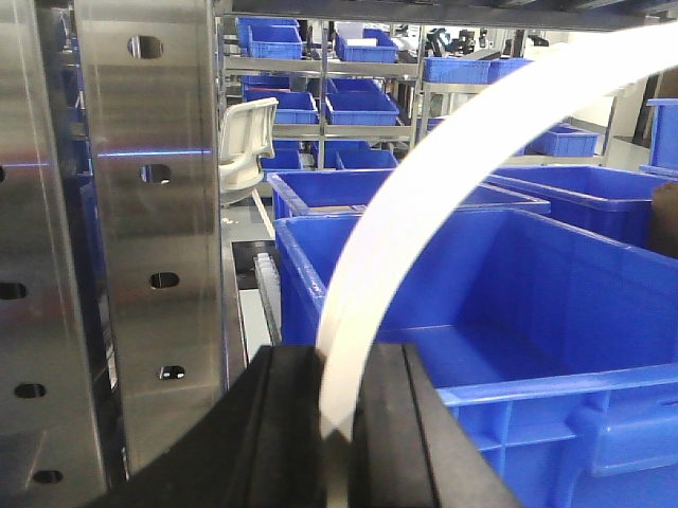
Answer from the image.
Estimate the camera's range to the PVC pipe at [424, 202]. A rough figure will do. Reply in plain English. 91 millimeters or so.
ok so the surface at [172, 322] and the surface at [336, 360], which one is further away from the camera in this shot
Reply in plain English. That's the surface at [172, 322].
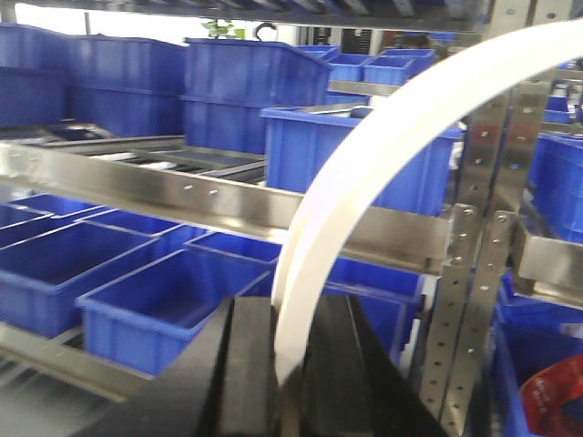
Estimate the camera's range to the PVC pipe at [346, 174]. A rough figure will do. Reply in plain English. 87 millimeters or so.
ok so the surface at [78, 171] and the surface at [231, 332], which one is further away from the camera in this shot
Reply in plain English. That's the surface at [78, 171].
